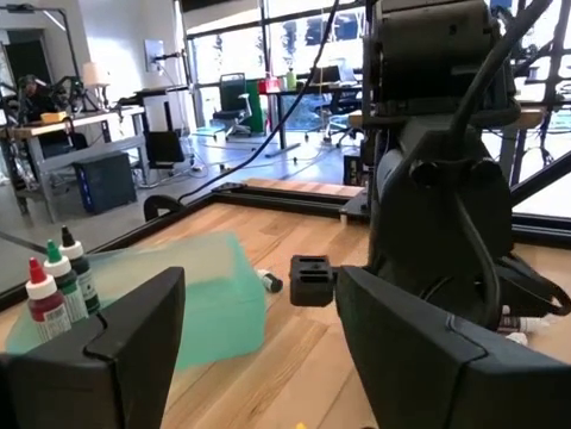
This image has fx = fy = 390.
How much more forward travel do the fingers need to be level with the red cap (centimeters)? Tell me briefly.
25.1 centimetres or so.
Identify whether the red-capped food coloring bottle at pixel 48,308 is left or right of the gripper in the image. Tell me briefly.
Left, I think.
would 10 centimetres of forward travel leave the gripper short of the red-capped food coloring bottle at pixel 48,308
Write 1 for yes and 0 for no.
1
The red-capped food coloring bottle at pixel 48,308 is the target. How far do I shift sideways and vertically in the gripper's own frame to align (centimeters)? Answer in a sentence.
Shift 19.5 centimetres to the left and 16.4 centimetres down.
